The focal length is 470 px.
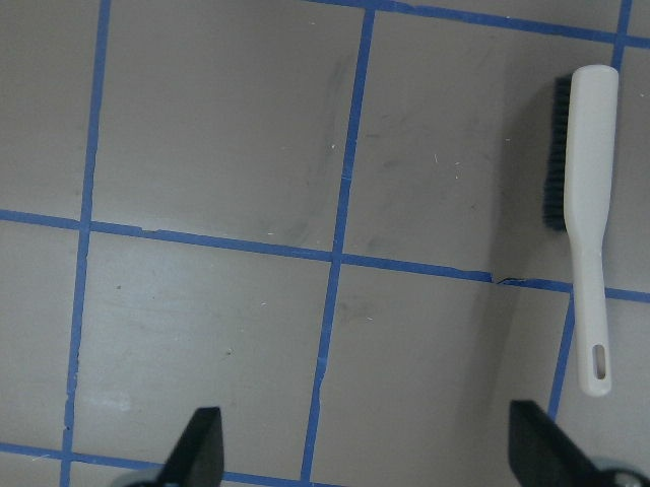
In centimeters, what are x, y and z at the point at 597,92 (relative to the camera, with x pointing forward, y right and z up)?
(38.8, 22.4, 12.6)

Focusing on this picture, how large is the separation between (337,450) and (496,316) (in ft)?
0.687

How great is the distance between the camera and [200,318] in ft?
1.518

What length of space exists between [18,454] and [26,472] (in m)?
0.021

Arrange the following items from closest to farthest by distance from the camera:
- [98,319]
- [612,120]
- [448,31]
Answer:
[612,120] < [448,31] < [98,319]

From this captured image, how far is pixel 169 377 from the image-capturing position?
469 millimetres

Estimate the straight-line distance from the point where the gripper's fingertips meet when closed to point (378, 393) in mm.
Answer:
327

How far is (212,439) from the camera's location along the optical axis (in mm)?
133

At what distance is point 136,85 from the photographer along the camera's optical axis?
43.8 centimetres

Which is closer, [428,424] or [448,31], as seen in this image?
[448,31]

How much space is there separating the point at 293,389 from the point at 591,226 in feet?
1.024

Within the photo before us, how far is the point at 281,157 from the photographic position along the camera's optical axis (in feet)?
1.465

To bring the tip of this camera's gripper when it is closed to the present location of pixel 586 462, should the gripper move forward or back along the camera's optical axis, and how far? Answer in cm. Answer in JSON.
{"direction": "back", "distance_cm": 4.9}

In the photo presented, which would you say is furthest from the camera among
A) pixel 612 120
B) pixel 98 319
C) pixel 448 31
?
pixel 98 319

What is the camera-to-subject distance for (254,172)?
1.470 ft

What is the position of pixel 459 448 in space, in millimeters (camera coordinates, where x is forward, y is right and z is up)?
(479, 135, -208)

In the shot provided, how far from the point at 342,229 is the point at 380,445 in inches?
8.80

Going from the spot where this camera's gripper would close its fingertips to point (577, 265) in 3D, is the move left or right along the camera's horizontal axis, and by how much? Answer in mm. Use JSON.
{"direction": "right", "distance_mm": 200}

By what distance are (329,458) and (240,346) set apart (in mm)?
147

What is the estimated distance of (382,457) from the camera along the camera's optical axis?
0.479 metres

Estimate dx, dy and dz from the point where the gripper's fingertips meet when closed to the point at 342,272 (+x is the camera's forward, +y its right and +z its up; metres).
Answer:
(0.298, 0.004, 0.031)

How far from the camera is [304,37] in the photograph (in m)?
0.435

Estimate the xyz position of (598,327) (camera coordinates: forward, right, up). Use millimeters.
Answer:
(385, 223, -67)

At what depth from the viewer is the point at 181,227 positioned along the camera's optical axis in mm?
453

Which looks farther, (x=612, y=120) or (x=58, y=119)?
(x=58, y=119)

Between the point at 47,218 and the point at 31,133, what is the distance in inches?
3.19

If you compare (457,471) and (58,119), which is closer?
(58,119)
